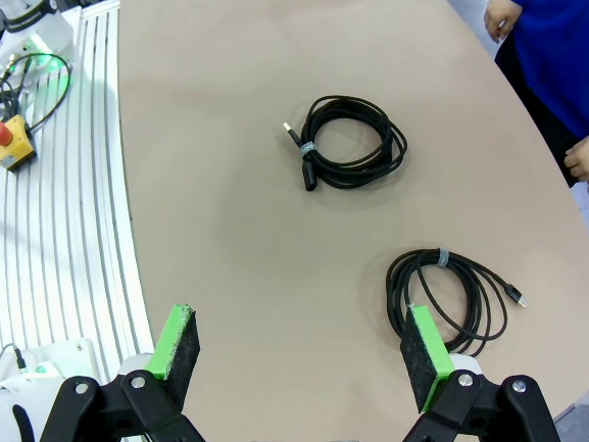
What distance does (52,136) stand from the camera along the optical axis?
2.011ft

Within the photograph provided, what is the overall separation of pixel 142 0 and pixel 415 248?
0.62m

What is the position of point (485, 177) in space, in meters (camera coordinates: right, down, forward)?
(0.255, -0.058, 0.447)

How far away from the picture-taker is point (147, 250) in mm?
396

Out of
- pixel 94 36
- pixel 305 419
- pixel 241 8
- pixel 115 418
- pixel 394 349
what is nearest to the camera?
pixel 115 418

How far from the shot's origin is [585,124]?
541mm

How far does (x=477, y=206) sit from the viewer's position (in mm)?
431

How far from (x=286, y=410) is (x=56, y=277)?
43.4 centimetres

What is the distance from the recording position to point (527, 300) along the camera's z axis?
0.39m

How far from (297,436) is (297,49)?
504 millimetres

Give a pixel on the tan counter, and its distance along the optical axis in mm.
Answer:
[266, 52], 503 mm

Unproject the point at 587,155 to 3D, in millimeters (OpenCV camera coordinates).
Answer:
(552, -123, 532)

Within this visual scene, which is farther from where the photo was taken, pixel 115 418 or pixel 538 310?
pixel 538 310

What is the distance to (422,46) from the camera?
52.6cm

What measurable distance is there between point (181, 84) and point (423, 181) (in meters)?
0.35

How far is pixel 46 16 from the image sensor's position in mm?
592

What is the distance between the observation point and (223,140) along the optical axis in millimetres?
448

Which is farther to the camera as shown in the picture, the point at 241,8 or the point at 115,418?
the point at 241,8
